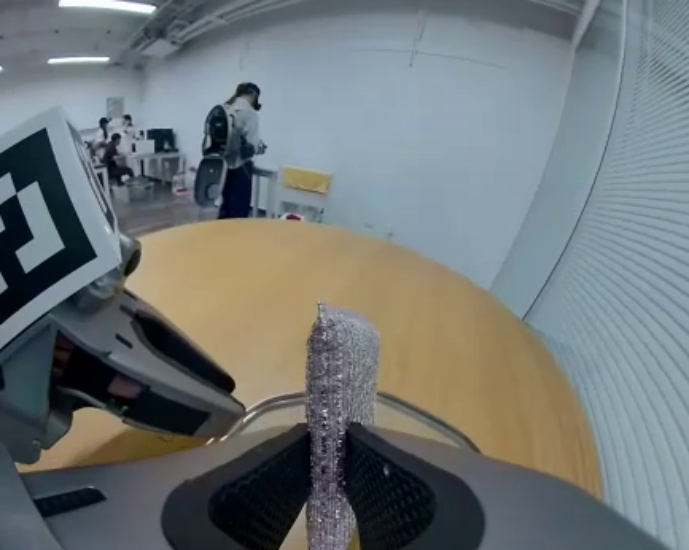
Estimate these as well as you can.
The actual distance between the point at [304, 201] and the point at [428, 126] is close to 1.236 m.
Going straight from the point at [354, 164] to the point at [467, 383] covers 2.353 m.
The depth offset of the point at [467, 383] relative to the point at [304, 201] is -1.234 m.
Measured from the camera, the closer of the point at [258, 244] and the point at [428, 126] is the point at [258, 244].
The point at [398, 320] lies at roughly 0.409 m from the camera.
